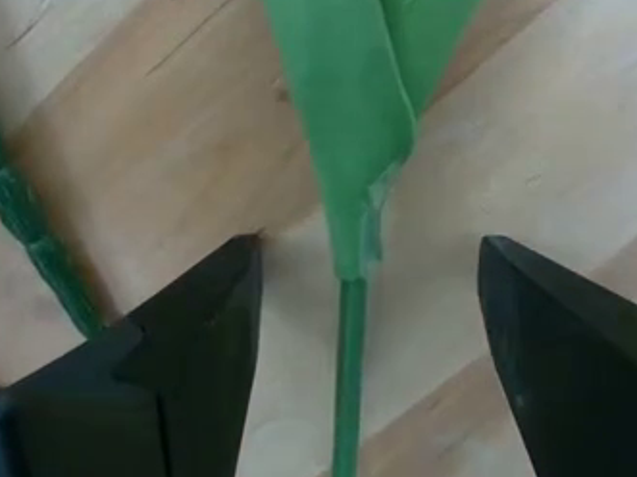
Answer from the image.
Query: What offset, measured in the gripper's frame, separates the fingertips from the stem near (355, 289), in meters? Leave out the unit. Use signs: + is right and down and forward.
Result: [-0.002, +0.016, +0.017]
